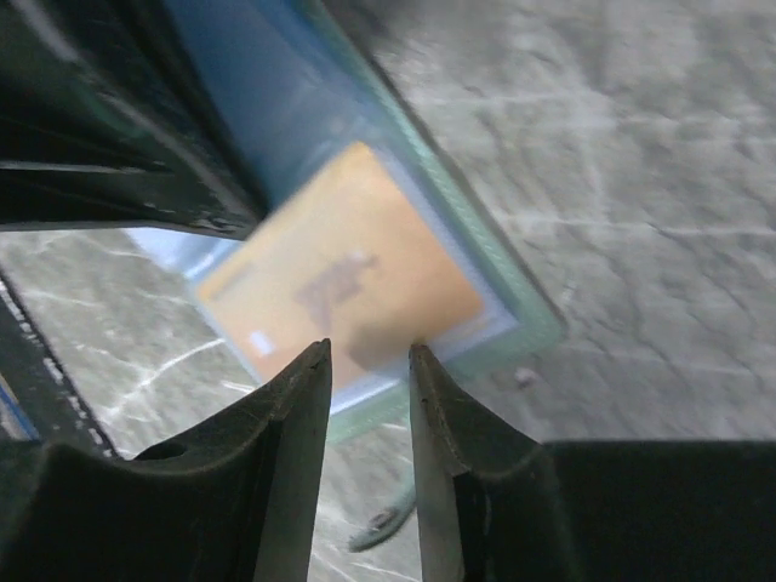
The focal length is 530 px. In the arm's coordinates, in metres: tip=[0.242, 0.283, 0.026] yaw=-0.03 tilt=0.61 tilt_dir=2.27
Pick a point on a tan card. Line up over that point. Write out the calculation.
Tan card: at (344, 273)
Where the gripper would land: (389, 331)
Gap right in the picture: about -0.015 m
Gap up in the picture: about 0.017 m
Picture right, in the arm's axes = (cos(yaw), sin(yaw)) = (cos(-0.03), sin(-0.03)) = (1.000, -0.030)
Picture up, in the arm's axes = (-sin(yaw), cos(yaw)) = (0.030, 1.000)
Move = gap right * picture right + gap up * picture up = -0.015 * (1.000, -0.030) + 0.017 * (0.030, 1.000) = (-0.014, 0.017) m
New position = tip + move = (0.242, 0.283) + (-0.014, 0.017) = (0.228, 0.300) m
Length of the move = sqrt((-0.014)^2 + 0.017^2) = 0.022 m
Already lined up (within 0.02 m)? 0.022 >= 0.02, so no
